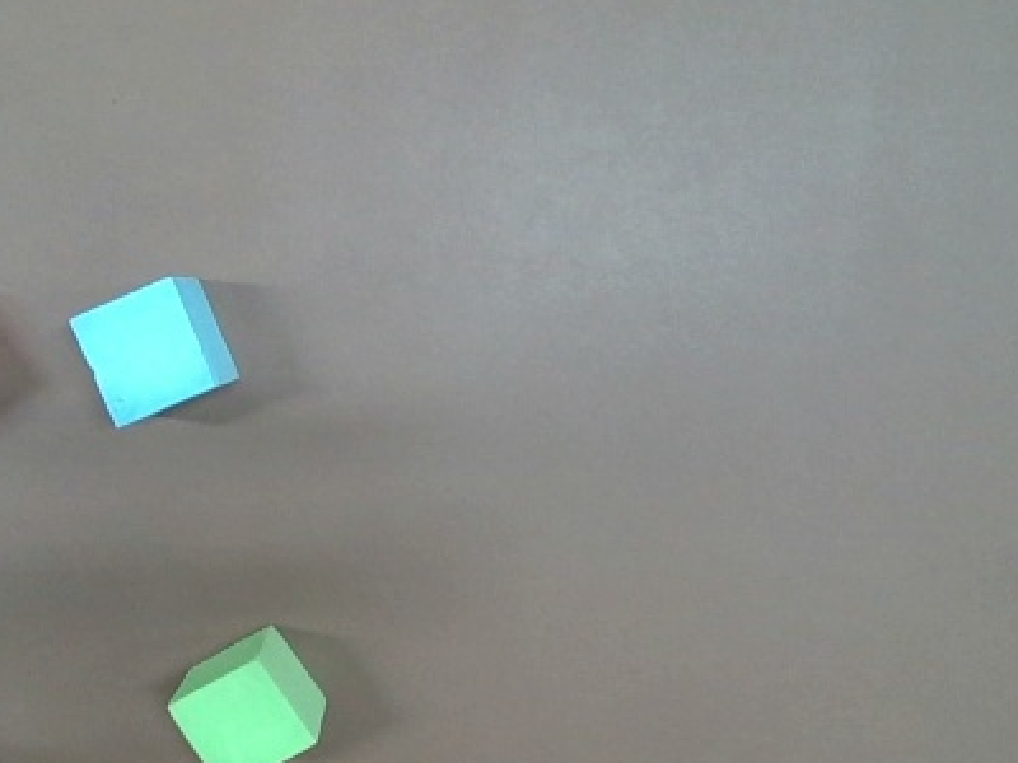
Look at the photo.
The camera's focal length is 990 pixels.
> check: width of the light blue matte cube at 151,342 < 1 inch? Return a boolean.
false
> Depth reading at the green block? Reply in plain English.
Looks like 20.9 inches.
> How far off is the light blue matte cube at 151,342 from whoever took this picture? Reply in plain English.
That's 19.8 inches.
